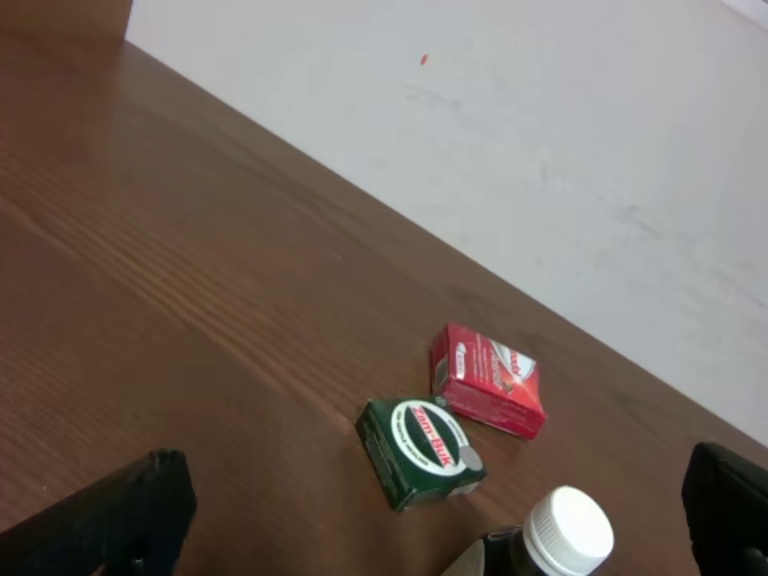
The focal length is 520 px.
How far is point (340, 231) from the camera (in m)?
0.529
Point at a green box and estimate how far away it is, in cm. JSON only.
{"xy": [428, 463], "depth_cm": 30.1}
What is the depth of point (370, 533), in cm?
27.9
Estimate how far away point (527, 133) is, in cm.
56.5
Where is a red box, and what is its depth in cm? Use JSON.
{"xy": [484, 375], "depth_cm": 38.4}
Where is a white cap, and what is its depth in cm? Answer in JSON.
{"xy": [567, 530], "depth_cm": 19.2}
